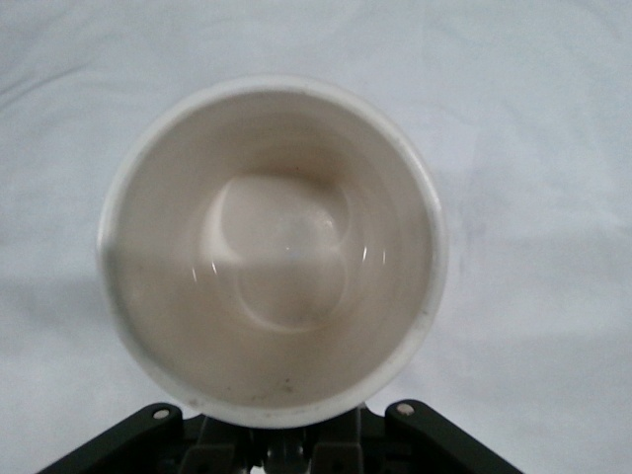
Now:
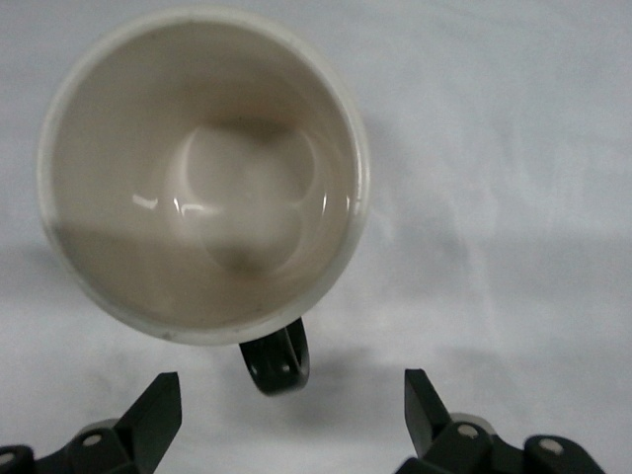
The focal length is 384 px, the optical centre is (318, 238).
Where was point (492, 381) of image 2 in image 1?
hidden
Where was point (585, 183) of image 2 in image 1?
[487, 247]
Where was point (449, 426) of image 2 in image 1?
on the gripper
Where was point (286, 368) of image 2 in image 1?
moved
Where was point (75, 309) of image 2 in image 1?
[82, 373]
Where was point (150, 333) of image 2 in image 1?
moved
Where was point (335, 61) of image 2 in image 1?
hidden
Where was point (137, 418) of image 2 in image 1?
on the gripper
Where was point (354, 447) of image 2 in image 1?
out of view
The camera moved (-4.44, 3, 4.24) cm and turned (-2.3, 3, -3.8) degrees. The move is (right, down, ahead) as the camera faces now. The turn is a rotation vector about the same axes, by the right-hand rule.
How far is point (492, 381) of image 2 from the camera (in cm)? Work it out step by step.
Same point in image 1: hidden, so can't triangulate
Depth by eye ≈ 18.9 cm
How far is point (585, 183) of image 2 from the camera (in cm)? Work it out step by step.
Same point in image 1: (487, 247)
Lens distortion: small
Corrected for the turn = (487, 247) rotated by (2.3, -3, 3.8) degrees = (463, 242)
Shift in x = 463 - 585 = -122 px
Pixels from centre = 463 - 318 = 145 px
Depth = (focal length * move right - pixels from centre * move ahead) / shift = (384 * (-4.44) - 145 * 4.24) / (-122) = (-1704.96 - 614.8) / (-122) = -2319.76 / (-122) = 19.0 cm
